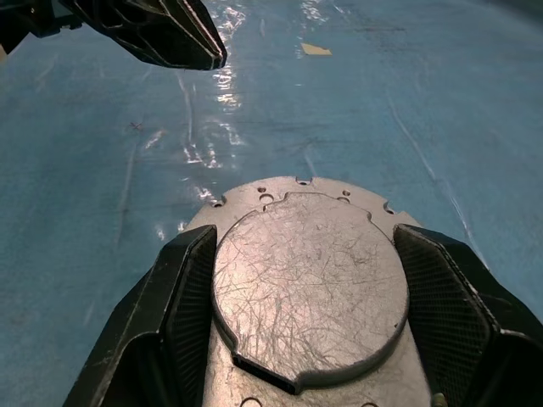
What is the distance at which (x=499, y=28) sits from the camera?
0.386m

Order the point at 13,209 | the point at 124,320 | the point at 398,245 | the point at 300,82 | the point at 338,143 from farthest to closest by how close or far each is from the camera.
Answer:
the point at 300,82, the point at 338,143, the point at 13,209, the point at 398,245, the point at 124,320

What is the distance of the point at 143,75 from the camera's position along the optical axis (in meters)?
0.263

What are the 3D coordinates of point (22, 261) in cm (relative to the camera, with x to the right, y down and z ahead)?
(-10.4, 2.3, 14.1)

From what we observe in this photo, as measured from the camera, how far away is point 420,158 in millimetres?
206

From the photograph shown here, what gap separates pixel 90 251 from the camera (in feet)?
0.479

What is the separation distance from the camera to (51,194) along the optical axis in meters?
0.170

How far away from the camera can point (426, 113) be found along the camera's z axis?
245 mm

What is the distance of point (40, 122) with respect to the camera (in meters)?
0.215

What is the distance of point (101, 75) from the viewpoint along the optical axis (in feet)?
0.860

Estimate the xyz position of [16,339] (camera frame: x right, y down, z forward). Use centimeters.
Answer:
(-9.0, 4.7, 11.9)

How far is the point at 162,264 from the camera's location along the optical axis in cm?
7.4

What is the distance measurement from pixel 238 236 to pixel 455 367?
0.059 m

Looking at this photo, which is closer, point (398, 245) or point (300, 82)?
point (398, 245)

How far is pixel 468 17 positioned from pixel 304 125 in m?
0.346

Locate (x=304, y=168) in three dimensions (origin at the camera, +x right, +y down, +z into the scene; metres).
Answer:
(0.021, -0.022, 0.193)

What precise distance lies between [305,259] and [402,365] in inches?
1.29

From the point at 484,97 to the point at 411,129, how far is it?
0.308 feet

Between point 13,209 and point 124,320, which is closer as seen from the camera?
point 124,320

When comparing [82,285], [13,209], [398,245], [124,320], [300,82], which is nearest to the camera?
[124,320]

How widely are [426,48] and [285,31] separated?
144 millimetres

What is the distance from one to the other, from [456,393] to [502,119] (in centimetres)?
24.7

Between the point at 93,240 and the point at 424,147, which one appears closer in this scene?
the point at 93,240
